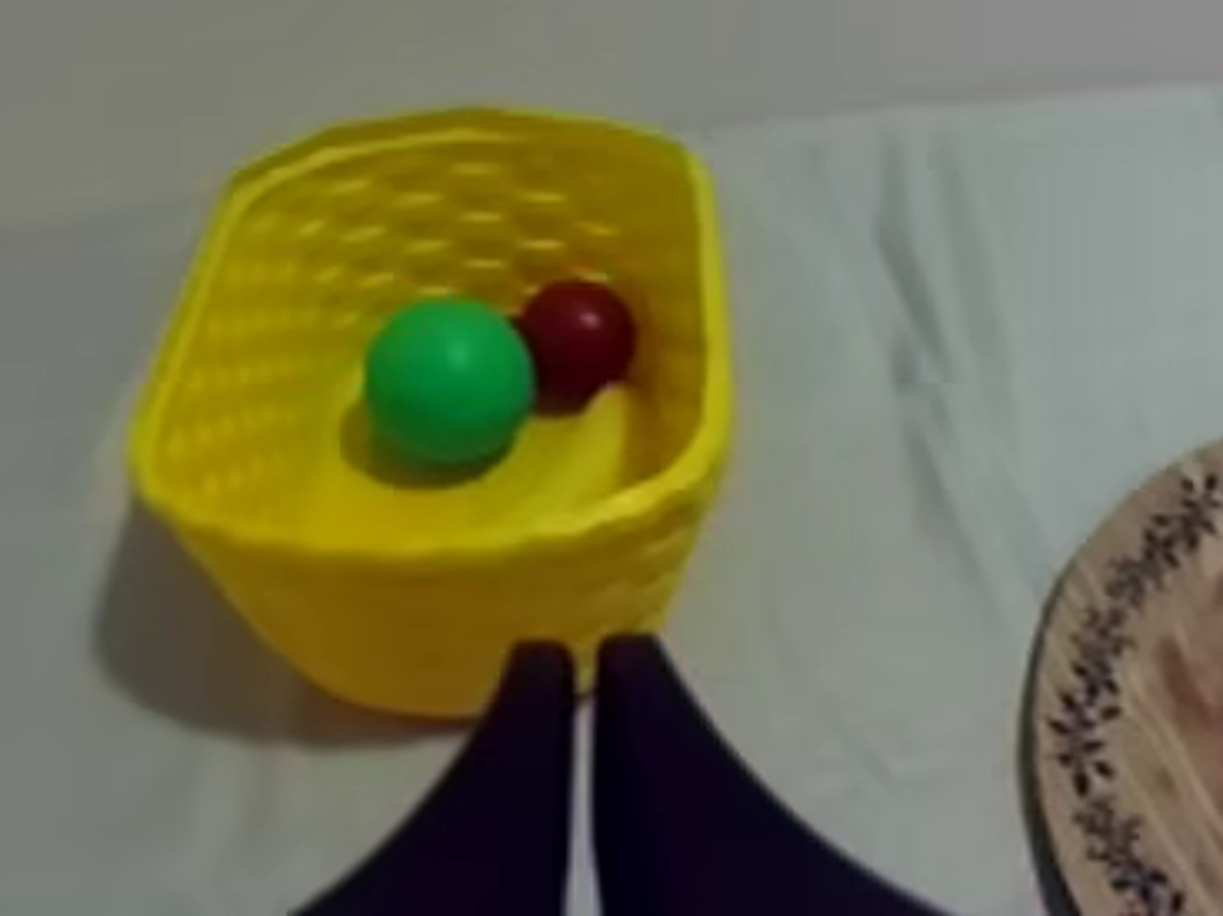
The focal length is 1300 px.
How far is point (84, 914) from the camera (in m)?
0.397
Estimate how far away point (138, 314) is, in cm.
64.3
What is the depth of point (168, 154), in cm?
69.7
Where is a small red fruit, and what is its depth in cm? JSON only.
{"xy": [578, 338], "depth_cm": 52.2}
